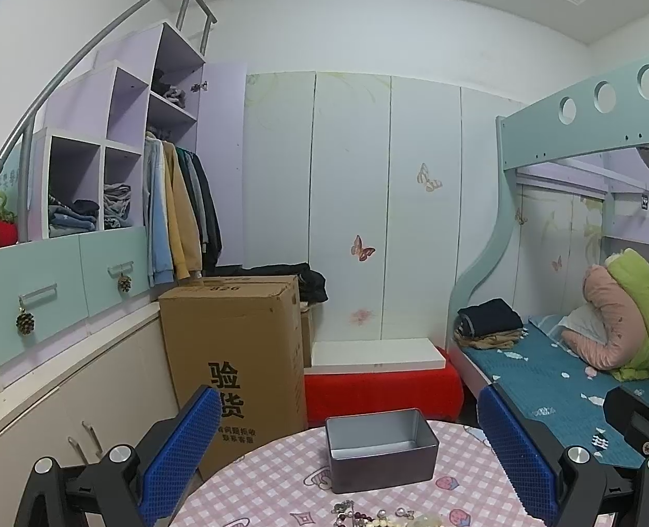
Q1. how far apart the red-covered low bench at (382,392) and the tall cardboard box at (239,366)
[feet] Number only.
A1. 2.4

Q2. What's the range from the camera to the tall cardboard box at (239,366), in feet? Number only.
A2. 3.2

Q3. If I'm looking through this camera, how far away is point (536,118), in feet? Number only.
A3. 3.7

